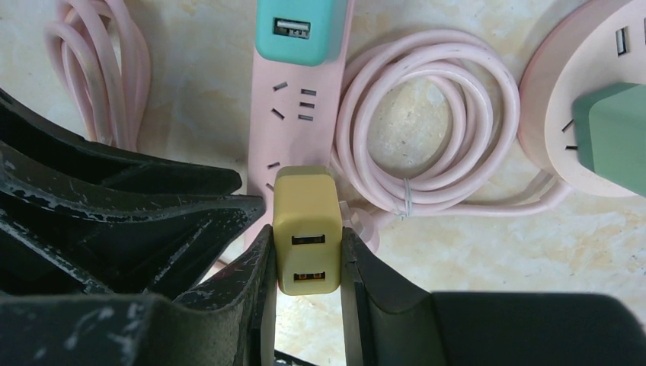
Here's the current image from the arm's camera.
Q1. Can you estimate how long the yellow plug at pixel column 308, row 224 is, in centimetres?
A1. 5.4 cm

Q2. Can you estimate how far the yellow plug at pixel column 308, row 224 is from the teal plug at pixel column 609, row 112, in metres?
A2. 0.141 m

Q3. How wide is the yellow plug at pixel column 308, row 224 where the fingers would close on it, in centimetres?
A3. 2.5 cm

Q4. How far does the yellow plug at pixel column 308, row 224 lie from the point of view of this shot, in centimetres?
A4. 11.9 cm

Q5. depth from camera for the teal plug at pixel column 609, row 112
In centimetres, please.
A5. 14.3 cm

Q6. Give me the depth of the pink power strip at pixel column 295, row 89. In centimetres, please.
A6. 16.0 cm

